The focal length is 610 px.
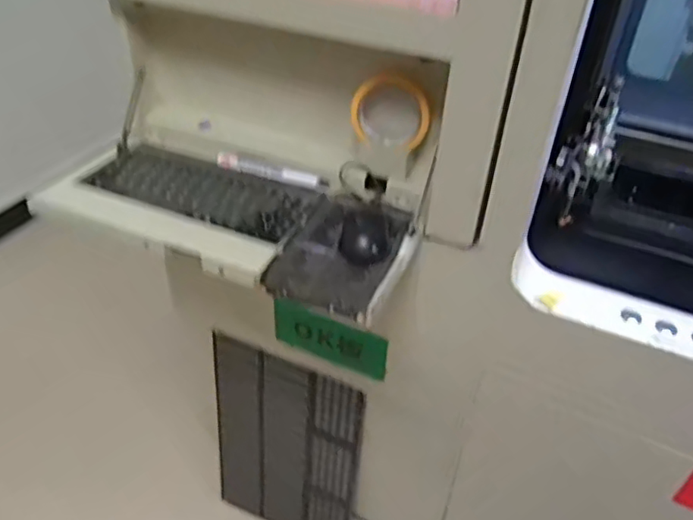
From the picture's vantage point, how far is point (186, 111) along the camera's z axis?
84.1 centimetres

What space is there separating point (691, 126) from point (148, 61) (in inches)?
38.64

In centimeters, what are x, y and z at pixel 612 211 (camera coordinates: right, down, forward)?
(42.2, -7.7, 97.0)

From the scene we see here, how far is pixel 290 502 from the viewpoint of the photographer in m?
1.211

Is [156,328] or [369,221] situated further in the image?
[156,328]

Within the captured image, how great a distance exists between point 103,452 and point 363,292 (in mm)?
1118

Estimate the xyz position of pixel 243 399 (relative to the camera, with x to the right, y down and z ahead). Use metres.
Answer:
(-0.190, 0.258, 1.127)

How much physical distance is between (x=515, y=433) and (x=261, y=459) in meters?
0.507

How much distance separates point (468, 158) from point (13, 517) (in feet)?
4.379

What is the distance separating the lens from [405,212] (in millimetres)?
754

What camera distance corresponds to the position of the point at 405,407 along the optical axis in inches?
39.52

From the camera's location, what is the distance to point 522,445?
0.947 meters

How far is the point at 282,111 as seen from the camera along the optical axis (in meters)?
0.812

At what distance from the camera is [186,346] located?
5.046 ft

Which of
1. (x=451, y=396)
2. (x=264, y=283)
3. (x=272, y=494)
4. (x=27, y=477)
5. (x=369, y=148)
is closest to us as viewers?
(x=264, y=283)

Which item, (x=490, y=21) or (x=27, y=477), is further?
(x=27, y=477)

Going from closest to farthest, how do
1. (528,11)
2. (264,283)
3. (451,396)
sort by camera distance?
(528,11)
(264,283)
(451,396)

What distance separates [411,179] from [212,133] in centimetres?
29.3

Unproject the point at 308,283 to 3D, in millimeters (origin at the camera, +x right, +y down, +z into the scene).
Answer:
(-40, 24, 632)

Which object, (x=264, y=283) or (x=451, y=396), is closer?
(x=264, y=283)

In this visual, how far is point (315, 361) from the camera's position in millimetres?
1011

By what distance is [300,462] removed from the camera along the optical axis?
45.76 inches

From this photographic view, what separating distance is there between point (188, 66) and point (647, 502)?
34.49 inches
